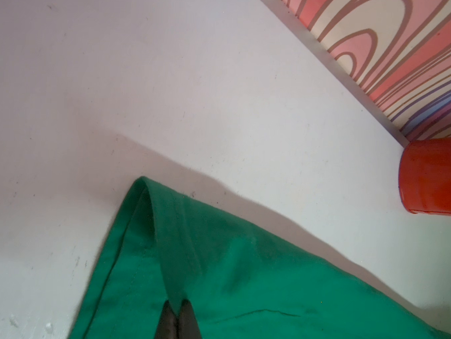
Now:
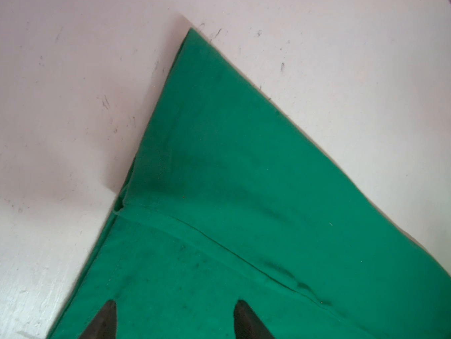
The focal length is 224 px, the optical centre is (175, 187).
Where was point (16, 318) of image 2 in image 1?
out of view
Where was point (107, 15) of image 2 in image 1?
[15, 226]
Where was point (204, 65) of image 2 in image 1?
[133, 247]
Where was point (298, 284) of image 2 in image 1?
out of view
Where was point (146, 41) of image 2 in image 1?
[65, 239]
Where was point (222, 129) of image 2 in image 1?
[159, 303]
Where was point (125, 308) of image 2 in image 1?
out of view
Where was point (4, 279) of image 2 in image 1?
out of view
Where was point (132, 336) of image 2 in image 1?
out of view
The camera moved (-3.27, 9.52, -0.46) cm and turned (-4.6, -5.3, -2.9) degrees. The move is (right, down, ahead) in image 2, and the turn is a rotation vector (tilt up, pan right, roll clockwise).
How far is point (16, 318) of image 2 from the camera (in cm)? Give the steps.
In image 1: out of view, so can't triangulate
Depth ≈ 12.7 cm
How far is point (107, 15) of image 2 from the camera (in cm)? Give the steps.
In image 1: (15, 226)
Lens distortion: small, but non-square pixels can throw off triangulation
Depth ≈ 12.6 cm
